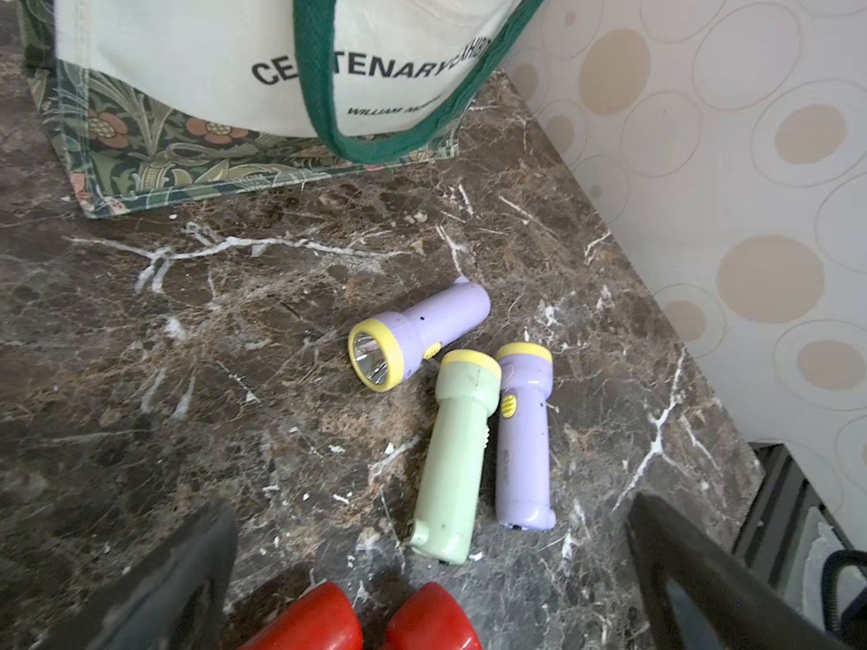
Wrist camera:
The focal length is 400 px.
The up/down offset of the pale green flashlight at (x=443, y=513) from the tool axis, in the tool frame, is 11.9 cm down.
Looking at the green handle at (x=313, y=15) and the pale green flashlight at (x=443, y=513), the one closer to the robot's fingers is the pale green flashlight.
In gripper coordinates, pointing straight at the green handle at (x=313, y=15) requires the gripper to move up.
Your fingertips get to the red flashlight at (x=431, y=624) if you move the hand 0.0 cm to the left, 13.4 cm down and 4.3 cm forward.
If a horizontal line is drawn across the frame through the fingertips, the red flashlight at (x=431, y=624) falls below it.
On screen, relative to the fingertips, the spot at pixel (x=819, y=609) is lower.
